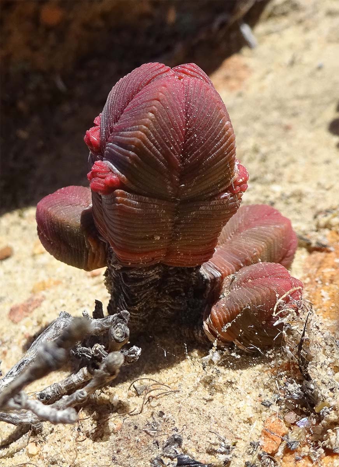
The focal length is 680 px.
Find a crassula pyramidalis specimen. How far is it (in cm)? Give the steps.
Position in the image: (174, 215)
Endpoints: (111, 91), (246, 348)
Span in pixels = sqrt((246 - 111)^2 + (348 - 91)^2) = 290 px
Real span ≈ 4.8 cm
Distance = focal length * real span / span in pixels = 680 * 4.8 / 290 = 11.3 cm
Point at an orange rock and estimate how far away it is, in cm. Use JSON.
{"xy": [25, 308], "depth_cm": 15.8}
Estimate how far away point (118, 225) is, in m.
0.106
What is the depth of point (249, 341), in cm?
12.0
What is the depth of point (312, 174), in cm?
18.5
